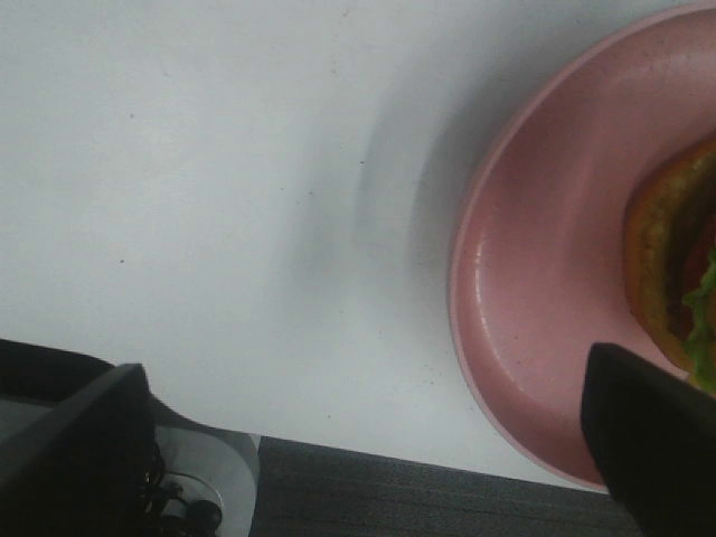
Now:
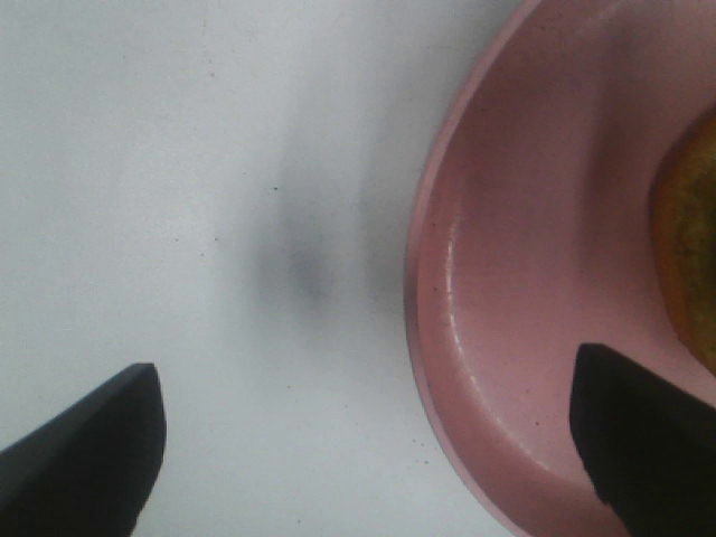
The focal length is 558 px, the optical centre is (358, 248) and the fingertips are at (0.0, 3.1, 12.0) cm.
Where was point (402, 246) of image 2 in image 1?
[449, 220]
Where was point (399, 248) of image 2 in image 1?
[445, 220]
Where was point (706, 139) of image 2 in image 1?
[674, 169]
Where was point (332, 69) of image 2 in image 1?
[420, 82]
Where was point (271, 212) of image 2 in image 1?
[353, 178]
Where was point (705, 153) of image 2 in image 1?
[671, 180]
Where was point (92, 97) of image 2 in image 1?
[241, 74]
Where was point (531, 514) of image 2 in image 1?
[510, 422]
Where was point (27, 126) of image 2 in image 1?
[187, 88]
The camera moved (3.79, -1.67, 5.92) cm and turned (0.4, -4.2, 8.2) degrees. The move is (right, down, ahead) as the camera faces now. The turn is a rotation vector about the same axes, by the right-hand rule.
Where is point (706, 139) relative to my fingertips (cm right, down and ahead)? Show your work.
In image 1: (674, 169)
Lens distortion: small, but the shift is too small to rely on once the turn is undone
Depth ≈ 16.5 cm
Right of the camera = (x - centre x) * depth / focal length = (706 - 358) * 16.5 / 558 = 10.3 cm
Down from the camera = (y - centre y) * depth / focal length = (139 - 248) * 16.5 / 558 = -3.2 cm
Offset = (right, down, depth) - fingertips = (10.3, -3.2, 16.5) - (0.0, 3.1, 12.0) = (10.3, -6.3, 4.5) cm
Is that point where the fingertips would close? no
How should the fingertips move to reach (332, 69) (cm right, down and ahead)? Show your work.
In image 1: (420, 82)
Lens distortion: small
Without the rotation = (420, 82) rotated by (-0.4, 4.2, -8.2) degrees = (437, 75)
Shift in x = 437 - 332 = 105 px
Pixels from centre = 437 - 358 = 79 px
Depth = (focal length * move right - pixels from centre * move ahead) / shift = (558 * 3.79 - 79 * 5.92) / 105 = (2114.82 - 467.68) / 105 = 1647.14 / 105 = 15.7 cm
Right of the camera = (x - centre x) * depth / focal length = (332 - 358) * 15.7 / 558 = -0.7 cm
Down from the camera = (y - centre y) * depth / focal length = (69 - 248) * 15.7 / 558 = -5.0 cm
Offset = (right, down, depth) - fingertips = (-0.7, -5.0, 15.7) - (0.0, 3.1, 12.0) = (-0.7, -8.1, 3.7) cm
Is that point where the fingertips would close? no
